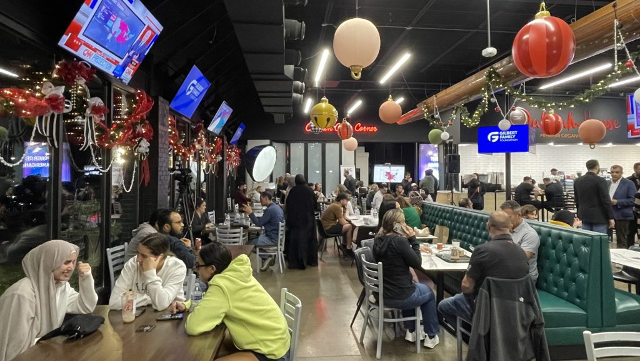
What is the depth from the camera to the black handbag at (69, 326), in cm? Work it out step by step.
Edges: (39, 340), (104, 318)
Physical size across the view ≈ 35.8 cm
Size in the image = √((104 - 39)² + (340 - 318)²) = 69 px
Focal length ≈ 380 px
Distance = focal length · physical size / size in the image = 380 · 35.8 / 69 = 197.2 cm
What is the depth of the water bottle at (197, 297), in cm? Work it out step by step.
Edges: (200, 286), (189, 311)
Physical size across the view ≈ 16.7 cm
Size in the image = √((200 - 189)² + (311 - 286)²) = 27 px
Distance = focal length · physical size / size in the image = 380 · 16.7 / 27 = 235.0 cm
